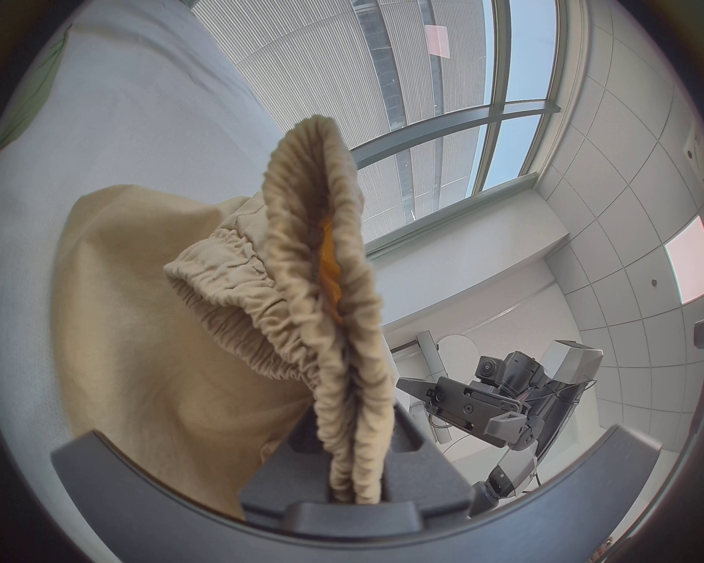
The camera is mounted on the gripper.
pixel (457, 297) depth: 1.99 m.
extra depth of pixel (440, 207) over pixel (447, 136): 0.83 m.
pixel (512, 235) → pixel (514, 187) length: 0.65 m.
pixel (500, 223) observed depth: 1.77 m.
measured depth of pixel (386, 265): 2.05 m.
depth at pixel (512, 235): 1.72 m.
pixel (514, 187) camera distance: 1.71 m.
